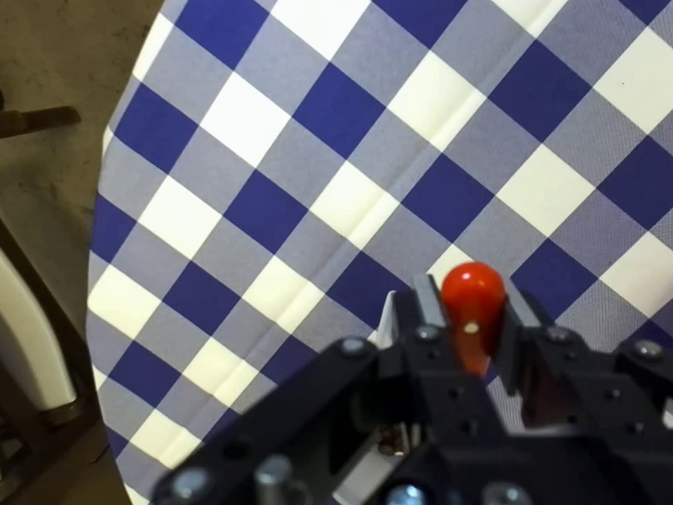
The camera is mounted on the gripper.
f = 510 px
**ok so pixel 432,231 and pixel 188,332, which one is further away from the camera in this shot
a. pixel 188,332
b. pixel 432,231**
a

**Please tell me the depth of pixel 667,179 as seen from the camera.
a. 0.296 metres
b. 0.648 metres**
a

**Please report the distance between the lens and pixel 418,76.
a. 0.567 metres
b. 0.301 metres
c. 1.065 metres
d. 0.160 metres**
b

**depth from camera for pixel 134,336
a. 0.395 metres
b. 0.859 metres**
a

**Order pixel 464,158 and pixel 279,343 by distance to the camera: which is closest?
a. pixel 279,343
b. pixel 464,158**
b

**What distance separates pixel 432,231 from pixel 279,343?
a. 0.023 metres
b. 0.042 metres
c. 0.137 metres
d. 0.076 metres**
c

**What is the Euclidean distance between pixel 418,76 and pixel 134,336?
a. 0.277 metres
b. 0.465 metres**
a

